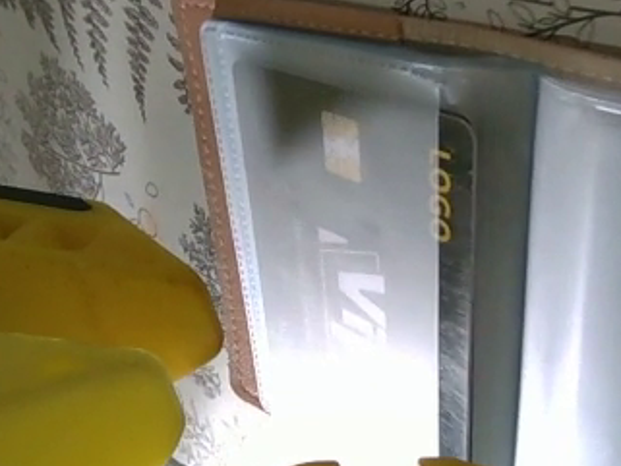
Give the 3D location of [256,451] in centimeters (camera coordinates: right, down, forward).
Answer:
(-1.6, 6.4, 22.7)

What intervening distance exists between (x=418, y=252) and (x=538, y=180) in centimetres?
2.7

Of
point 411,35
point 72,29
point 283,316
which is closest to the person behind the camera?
point 411,35

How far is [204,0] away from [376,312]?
7.1 centimetres

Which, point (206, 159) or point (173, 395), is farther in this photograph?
point (206, 159)

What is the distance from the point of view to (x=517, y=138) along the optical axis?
99mm

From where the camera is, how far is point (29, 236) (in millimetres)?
137

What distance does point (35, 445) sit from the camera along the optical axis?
9.6 centimetres

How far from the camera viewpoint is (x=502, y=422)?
0.123m

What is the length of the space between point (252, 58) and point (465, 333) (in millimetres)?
60

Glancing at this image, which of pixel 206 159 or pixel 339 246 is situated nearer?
pixel 339 246

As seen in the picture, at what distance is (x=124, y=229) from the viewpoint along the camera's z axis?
0.468 ft

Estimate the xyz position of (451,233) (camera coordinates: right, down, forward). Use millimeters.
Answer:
(21, 0, 113)

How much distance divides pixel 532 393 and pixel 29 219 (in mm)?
94

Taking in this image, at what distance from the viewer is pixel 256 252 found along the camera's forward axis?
15.9cm

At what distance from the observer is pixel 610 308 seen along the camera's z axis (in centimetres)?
9.7

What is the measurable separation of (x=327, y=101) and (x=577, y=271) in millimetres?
48

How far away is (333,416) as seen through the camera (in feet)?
0.541

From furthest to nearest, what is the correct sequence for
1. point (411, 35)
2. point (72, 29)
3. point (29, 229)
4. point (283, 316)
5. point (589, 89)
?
point (72, 29), point (283, 316), point (29, 229), point (411, 35), point (589, 89)

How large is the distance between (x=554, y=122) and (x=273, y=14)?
0.210 ft

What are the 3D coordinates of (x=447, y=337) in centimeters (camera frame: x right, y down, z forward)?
(2.3, 1.7, 12.3)

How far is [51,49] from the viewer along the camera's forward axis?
0.733 feet

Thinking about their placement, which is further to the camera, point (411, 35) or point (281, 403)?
point (281, 403)
